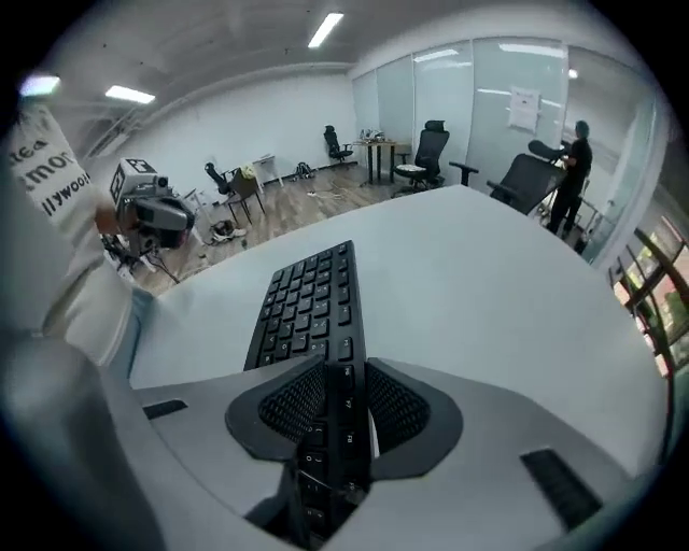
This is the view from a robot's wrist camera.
**From where the camera stands, is pixel x=463, y=287 or pixel x=378, y=219 closer? Answer in a sentence.**
In the depth comparison of pixel x=463, y=287 and pixel x=378, y=219, the closer one is pixel x=463, y=287.

**Distance of pixel x=298, y=153 from the lens? Answer in a sentence.**
The photo places pixel x=298, y=153 at a depth of 364.0 cm.

**Is the distance from the camera to pixel x=211, y=201 greater than the distance to pixel x=325, y=267? Return a boolean.**
True

**Does pixel x=458, y=338 appear deeper in the image than pixel x=361, y=200? Return a boolean.**
False

**Please compute the straight-line distance between pixel x=361, y=200 and pixel x=458, y=338. Answer in a sentence.**
From pixel x=361, y=200 to pixel x=458, y=338 it is 250.3 cm.

